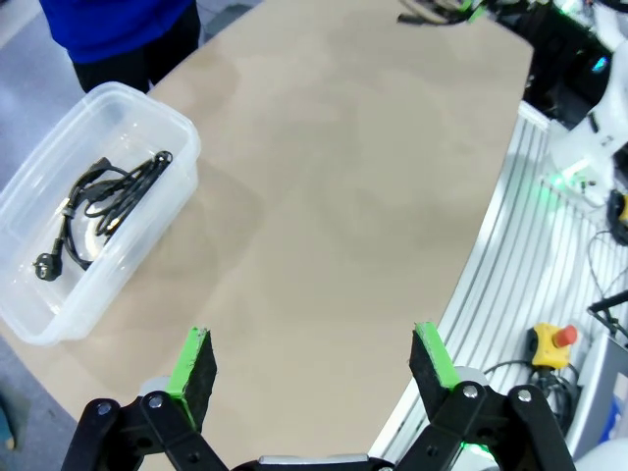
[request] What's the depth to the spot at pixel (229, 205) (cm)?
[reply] 49 cm or so.
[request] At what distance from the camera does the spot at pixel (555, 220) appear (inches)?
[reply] It's 28 in away.
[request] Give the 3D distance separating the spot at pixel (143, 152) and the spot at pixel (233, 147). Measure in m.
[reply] It's about 0.14 m.
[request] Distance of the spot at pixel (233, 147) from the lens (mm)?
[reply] About 520 mm from the camera.
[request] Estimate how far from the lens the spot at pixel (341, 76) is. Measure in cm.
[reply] That's 59 cm.
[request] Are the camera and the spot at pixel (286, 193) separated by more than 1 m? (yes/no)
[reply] No
